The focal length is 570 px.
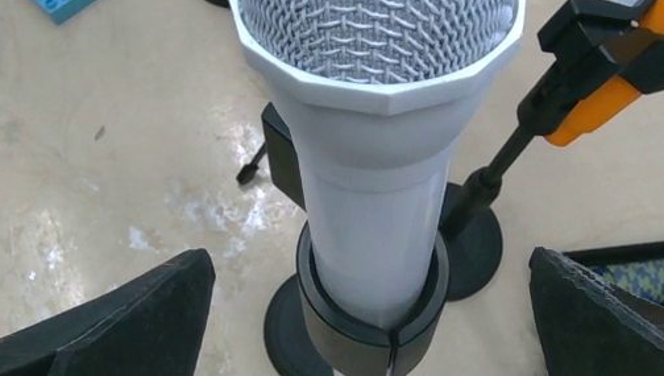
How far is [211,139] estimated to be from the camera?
54.6 centimetres

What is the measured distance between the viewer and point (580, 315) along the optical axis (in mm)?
110

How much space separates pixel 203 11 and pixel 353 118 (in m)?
0.55

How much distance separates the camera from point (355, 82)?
0.279ft

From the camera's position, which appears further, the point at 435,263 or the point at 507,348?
the point at 507,348

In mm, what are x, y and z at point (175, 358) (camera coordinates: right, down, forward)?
(-33, 36, 122)

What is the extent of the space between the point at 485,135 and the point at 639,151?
0.16m

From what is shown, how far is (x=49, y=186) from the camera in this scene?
1.716 feet

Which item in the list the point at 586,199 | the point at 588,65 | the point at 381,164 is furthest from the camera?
the point at 586,199

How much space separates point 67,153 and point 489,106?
40.3cm

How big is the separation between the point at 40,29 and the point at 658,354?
2.068 feet

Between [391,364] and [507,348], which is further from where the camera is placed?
[507,348]

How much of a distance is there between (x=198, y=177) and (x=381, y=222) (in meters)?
0.43

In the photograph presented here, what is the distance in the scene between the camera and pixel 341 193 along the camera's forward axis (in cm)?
11.7

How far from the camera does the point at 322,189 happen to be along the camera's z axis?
0.398 ft

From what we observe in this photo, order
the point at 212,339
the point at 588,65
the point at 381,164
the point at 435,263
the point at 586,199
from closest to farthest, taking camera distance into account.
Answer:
the point at 381,164, the point at 435,263, the point at 588,65, the point at 212,339, the point at 586,199

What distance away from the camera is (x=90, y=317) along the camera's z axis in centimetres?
10.0

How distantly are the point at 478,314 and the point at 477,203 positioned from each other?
0.14 metres

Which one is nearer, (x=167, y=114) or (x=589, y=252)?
(x=589, y=252)

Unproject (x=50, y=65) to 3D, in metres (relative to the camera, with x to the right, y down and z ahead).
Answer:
(-0.269, -0.118, 0.569)

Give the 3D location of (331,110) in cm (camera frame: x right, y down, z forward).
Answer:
(0.0, -1.2, 9.1)

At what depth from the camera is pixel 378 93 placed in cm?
8.4

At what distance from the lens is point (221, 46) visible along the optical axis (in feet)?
1.92
